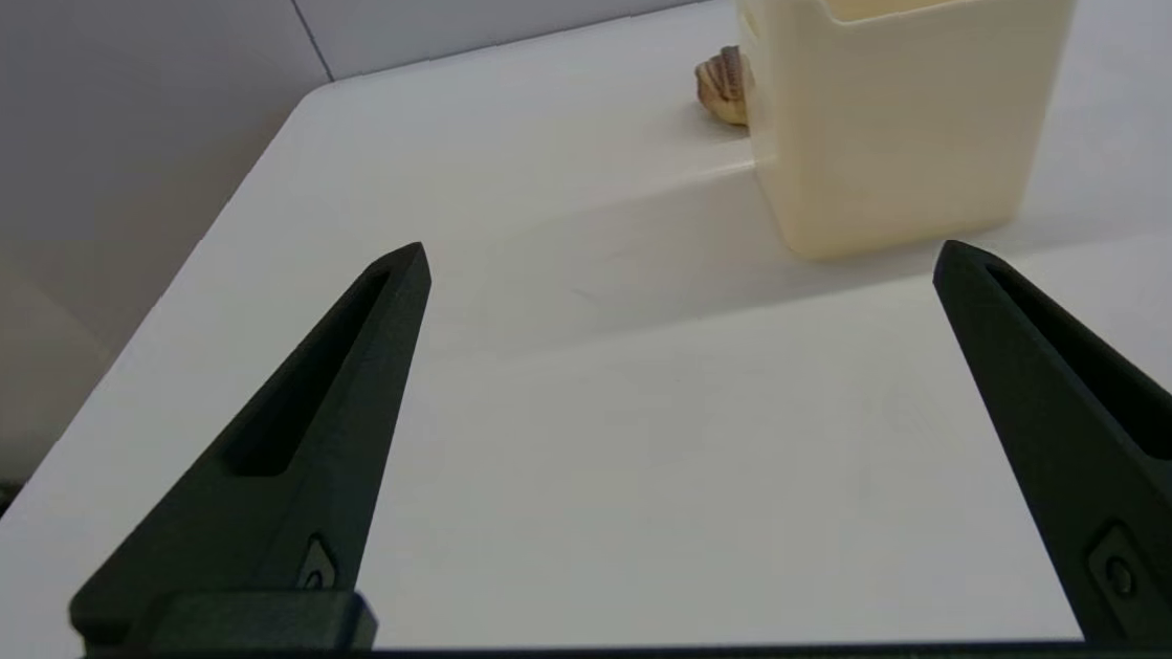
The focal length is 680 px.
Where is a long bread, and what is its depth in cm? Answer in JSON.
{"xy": [723, 85], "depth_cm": 39.9}
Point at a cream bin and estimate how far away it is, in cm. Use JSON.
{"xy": [903, 126], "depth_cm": 26.8}
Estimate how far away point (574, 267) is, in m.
0.34
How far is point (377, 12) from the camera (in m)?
0.58
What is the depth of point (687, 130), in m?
0.43
